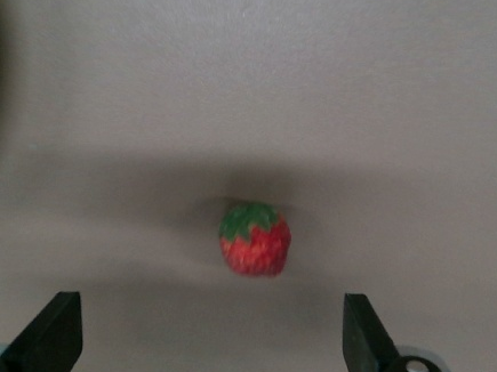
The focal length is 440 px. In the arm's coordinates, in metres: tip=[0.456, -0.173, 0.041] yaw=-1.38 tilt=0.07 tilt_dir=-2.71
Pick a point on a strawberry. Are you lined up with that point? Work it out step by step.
Strawberry: at (255, 240)
Where the gripper would land: (218, 247)
Offset right in the image: about 0.016 m
Offset up in the image: about 0.015 m
Image right, in the arm's axes = (cos(yaw), sin(yaw)) = (cos(-1.38), sin(-1.38)) = (0.190, -0.982)
Image up, in the arm's axes = (-sin(yaw), cos(yaw)) = (0.982, 0.190)
Move = offset right * image right + offset up * image up = 0.016 * (0.190, -0.982) + 0.015 * (0.982, 0.190) = (0.018, -0.013) m
Target = tip + move = (0.456, -0.173) + (0.018, -0.013) = (0.474, -0.186) m
Distance to move = sqrt(0.018^2 + (-0.013)^2) = 0.022 m
Lined up (within 0.02 m)? 0.022 >= 0.02, so no
